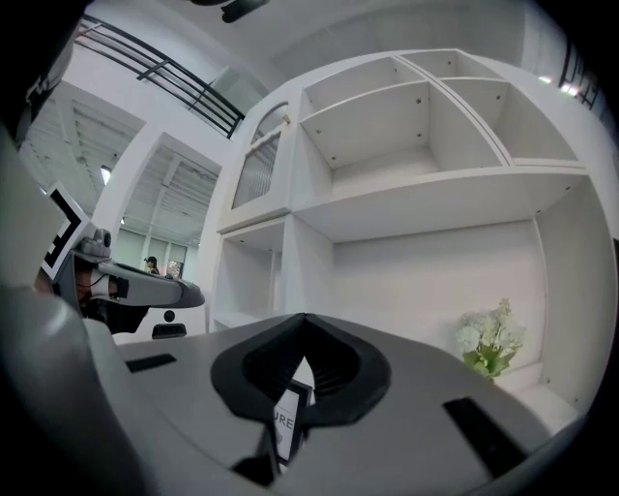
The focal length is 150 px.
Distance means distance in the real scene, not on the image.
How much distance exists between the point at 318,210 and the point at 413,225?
9.58 inches

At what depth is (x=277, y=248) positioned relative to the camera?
527 mm

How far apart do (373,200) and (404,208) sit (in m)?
0.076

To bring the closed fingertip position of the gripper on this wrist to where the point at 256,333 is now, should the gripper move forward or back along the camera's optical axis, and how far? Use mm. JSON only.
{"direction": "back", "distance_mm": 34}

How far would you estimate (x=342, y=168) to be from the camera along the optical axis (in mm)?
546

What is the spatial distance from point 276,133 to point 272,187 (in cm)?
24.5

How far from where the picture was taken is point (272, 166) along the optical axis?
358mm

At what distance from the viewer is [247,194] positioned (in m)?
0.394

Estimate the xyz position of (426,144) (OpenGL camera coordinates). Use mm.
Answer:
(421, 357, -375)

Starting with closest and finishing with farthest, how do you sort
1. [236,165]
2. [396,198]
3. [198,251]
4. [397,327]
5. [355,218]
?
1. [396,198]
2. [355,218]
3. [397,327]
4. [236,165]
5. [198,251]

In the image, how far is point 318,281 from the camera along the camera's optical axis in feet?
1.191

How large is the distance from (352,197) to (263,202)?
0.201 m

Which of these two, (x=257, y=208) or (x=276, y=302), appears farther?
(x=276, y=302)

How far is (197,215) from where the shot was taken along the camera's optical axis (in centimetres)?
316.1

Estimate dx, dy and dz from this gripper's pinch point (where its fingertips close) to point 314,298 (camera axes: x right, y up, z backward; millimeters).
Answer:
(24, -75, -230)

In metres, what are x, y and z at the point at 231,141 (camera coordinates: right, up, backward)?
(-1.097, 1.487, -1.715)

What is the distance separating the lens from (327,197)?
25.2 centimetres

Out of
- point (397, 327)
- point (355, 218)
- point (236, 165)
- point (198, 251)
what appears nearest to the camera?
point (355, 218)

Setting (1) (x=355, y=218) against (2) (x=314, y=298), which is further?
(2) (x=314, y=298)

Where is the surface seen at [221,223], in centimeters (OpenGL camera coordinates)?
(-27.0, 6.9, -42.0)

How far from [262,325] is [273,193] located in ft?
0.945

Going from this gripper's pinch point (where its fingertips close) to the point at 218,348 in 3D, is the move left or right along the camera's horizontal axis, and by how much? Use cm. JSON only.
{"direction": "left", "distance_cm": 3.3}

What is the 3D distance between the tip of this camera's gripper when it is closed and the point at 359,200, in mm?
204

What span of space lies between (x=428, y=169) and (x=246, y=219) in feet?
1.906

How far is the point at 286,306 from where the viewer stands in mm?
248

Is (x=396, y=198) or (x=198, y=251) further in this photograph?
(x=198, y=251)

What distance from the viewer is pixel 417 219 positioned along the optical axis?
281 mm
